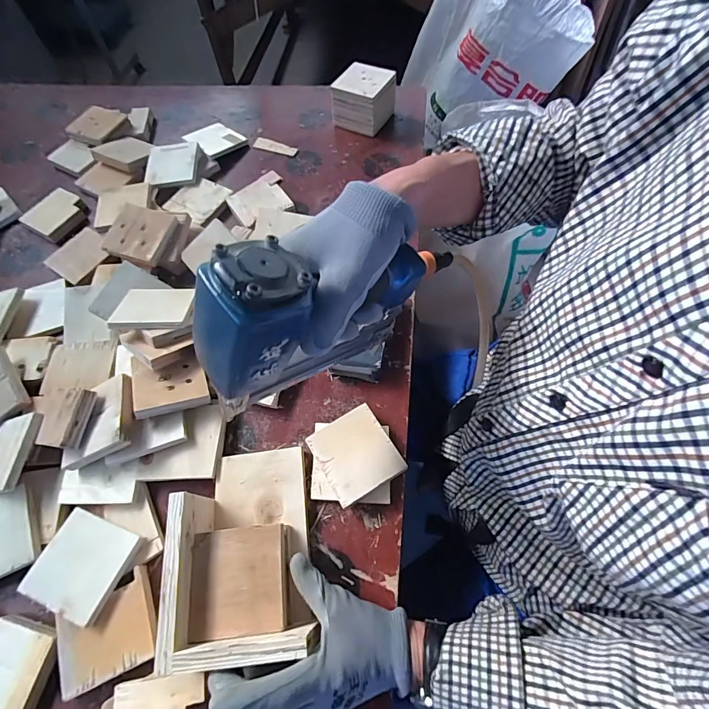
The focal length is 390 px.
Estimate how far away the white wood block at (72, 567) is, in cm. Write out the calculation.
Opposite edges: (110, 522), (51, 612)
True span ≈ 11.6 cm
Apparent span = √((110 − 51)² + (612 − 522)²) = 108 px
Depth = focal length × true span ÷ apparent span = 390 × 11.6 ÷ 108 = 41.9 cm
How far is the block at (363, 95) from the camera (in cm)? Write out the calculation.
Opposite edges: (364, 63), (364, 135)
True span ≈ 13.9 cm
Apparent span = 135 − 63 = 72 px
Depth = focal length × true span ÷ apparent span = 390 × 13.9 ÷ 72 = 75.3 cm
